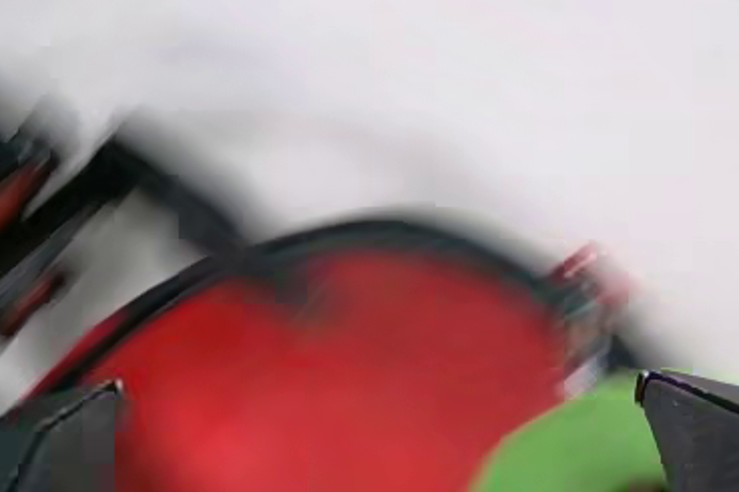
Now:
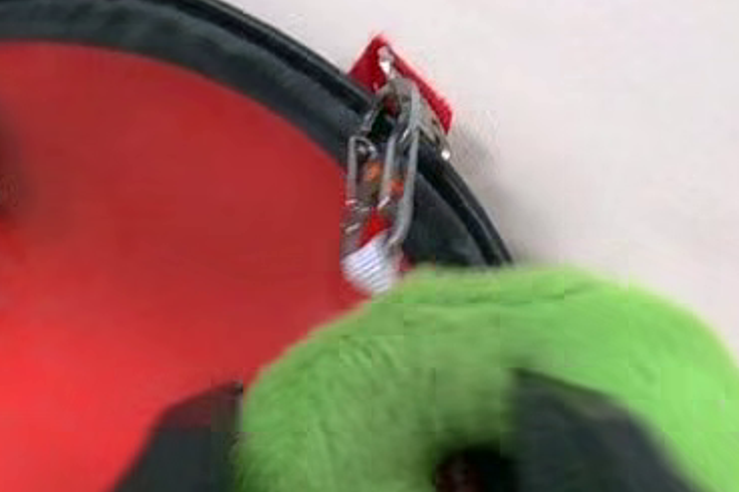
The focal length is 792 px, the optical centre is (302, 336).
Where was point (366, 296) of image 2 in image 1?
[569, 397]
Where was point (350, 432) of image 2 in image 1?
[563, 475]
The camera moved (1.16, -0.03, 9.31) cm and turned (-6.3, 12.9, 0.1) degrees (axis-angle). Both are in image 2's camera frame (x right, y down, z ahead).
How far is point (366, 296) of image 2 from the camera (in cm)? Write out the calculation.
Match in image 1: (569, 397)
Lens distortion: small
With the camera's turn undone = (569, 397) rotated by (6.3, -12.9, -0.1) degrees = (381, 308)
Shift in x = 381 − 366 = 15 px
Pixels from centre = 381 − 302 = 79 px
Depth = (focal length × move right − pixels from centre × move ahead) / shift = (792 × 1.16 − 79 × 9.31) / 15 = (918.72 − 735.49) / 15 = 183.23 / 15 = 12.2 cm
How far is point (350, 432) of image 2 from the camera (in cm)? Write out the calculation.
Match in image 1: (563, 475)
Lens distortion: small
With the camera's turn undone = (563, 475) rotated by (6.3, -12.9, -0.1) degrees = (374, 382)
Shift in y = 382 − 432 = -50 px
Pixels from centre = 382 − 336 = 46 px
Depth = (focal length × move down − pixels from centre × move ahead) / shift = (792 × (-0.03) − 46 × 9.31) / (-50) = (-23.76 − 428.26) / (-50) = -452.02 / (-50) = 9.0 cm
